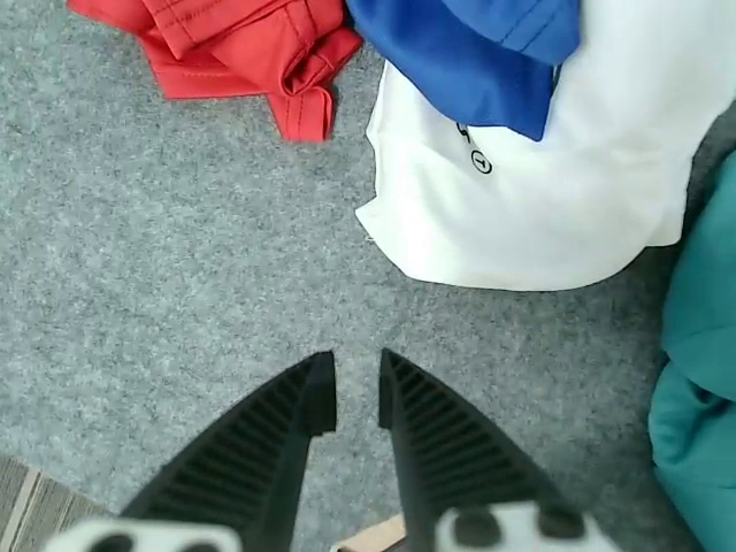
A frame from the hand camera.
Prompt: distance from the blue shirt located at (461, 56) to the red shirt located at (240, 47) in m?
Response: 0.100 m

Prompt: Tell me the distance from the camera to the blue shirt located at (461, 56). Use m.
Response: 0.165 m

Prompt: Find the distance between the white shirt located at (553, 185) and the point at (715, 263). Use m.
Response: 0.074 m

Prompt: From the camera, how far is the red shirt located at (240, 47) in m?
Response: 0.217 m

